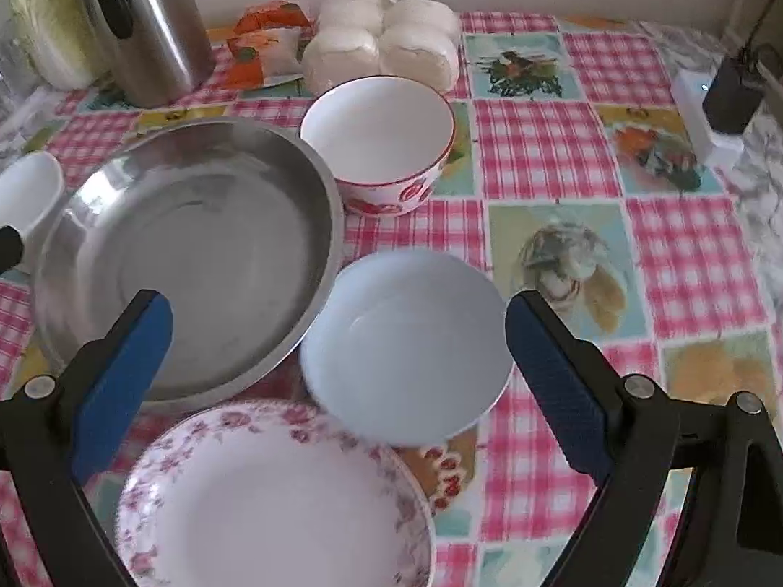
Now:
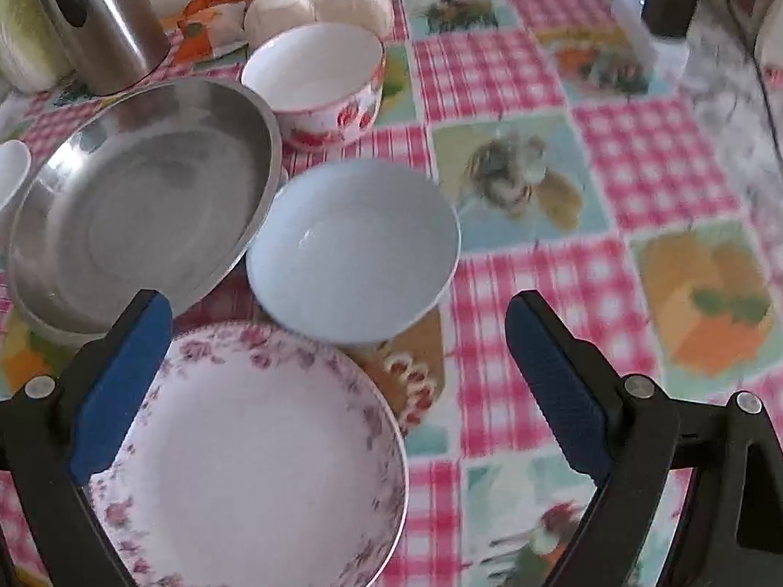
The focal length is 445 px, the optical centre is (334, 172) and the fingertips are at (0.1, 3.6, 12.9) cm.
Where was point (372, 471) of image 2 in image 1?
[397, 550]
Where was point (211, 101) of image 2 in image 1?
[265, 150]
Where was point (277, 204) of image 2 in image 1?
[337, 289]
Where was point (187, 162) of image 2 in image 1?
[234, 211]
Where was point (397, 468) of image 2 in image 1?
[424, 552]
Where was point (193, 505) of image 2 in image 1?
[220, 563]
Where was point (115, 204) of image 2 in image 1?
[152, 244]
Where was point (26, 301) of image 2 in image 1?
[53, 343]
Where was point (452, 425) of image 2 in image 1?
[476, 511]
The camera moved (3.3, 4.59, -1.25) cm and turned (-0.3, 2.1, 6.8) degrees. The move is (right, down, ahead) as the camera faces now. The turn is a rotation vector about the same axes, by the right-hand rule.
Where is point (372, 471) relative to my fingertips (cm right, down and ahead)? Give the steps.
Match in image 1: (397, 550)
Lens distortion: too large to triangulate
Estimated depth ≈ 18.8 cm
Right of the camera ≈ 1.9 cm
Down from the camera ≈ 15.2 cm
From the fingertips = (right, down, depth) − fingertips = (1.9, 15.2, 18.8) − (0.1, 3.6, 12.9) = (1.8, 11.6, 5.9) cm
Would the fingertips close on that exact spot? no
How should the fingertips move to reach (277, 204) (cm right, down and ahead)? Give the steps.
Match in image 1: (337, 289)
Lens distortion: small
Corrected for the turn = (337, 289) rotated by (0.3, -2.1, -6.8) degrees = (334, 286)
Parallax in y = 286 − 204 = 82 px
Pixels from centre = 286 − 172 = 114 px
Depth = (focal length × move down − pixels from centre × move ahead) ÷ parallax = (445 × 4.59 − 114 × (-1.25)) ÷ 82 = (2042.55 − (-142.5)) ÷ 82 = 2185.05 ÷ 82 = 26.6 cm
Right of the camera = (x − centre x) × depth ÷ focal length = (277 − 334) × 26.6 ÷ 445 = -3.4 cm
Down from the camera = (y − centre y) × depth ÷ focal length = (204 − 172) × 26.6 ÷ 445 = 1.9 cm
From the fingertips = (right, down, depth) − fingertips = (-3.4, 1.9, 26.6) − (0.1, 3.6, 12.9) = (-3.5, -1.7, 13.7) cm
Would the fingertips close on that exact spot? no
